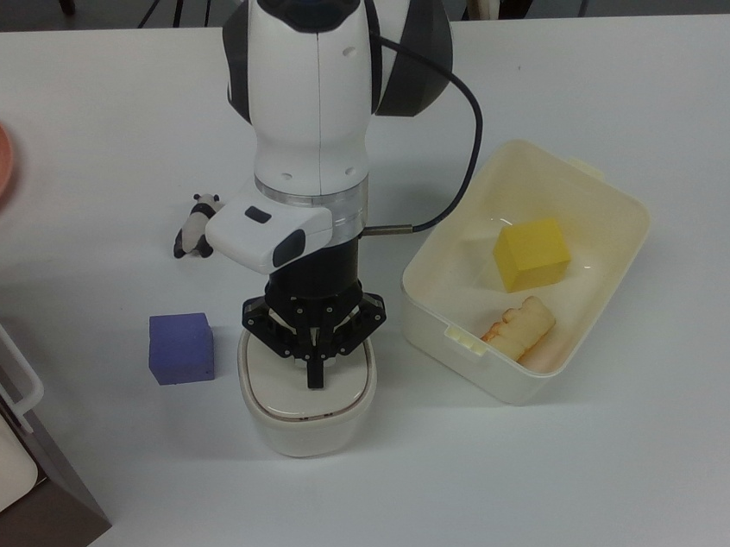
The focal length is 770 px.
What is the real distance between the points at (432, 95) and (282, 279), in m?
0.192
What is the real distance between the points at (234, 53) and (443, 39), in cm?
16.2
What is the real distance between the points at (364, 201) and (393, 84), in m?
0.096
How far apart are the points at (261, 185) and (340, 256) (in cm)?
8.4
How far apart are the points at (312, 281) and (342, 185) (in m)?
0.089
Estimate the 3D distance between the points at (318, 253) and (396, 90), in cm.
14.2
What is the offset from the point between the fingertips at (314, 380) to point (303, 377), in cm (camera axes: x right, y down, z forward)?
-1.0, -0.4, -1.4
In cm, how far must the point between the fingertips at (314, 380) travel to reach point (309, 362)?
3.6
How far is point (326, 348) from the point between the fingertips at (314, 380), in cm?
5.4
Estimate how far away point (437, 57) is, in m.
0.594
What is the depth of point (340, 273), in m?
0.614
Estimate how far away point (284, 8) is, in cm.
48.8
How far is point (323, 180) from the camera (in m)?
0.547
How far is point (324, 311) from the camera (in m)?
0.653
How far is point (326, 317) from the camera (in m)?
0.657
